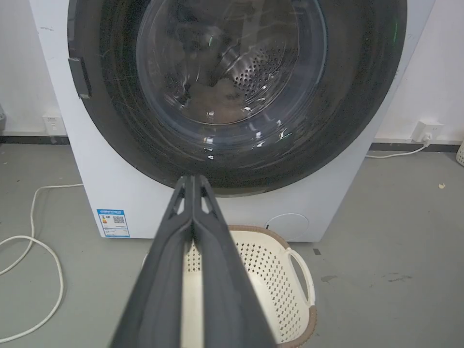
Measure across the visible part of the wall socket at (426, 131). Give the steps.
Actual size ≈ 11.6 cm
Endpoints: (413, 131), (441, 131)
Size in pixels = 441 - 413 = 28 px
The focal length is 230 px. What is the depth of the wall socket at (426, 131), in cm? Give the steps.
Depth = focal length · actual size / size in pixels = 230 · 11.6 / 28 = 95.3 cm
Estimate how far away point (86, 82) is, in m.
0.363
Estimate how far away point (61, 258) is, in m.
0.619
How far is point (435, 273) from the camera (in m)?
0.615
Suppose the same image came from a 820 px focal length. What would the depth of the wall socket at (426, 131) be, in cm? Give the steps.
Depth = focal length · actual size / size in pixels = 820 · 11.6 / 28 = 339.7 cm
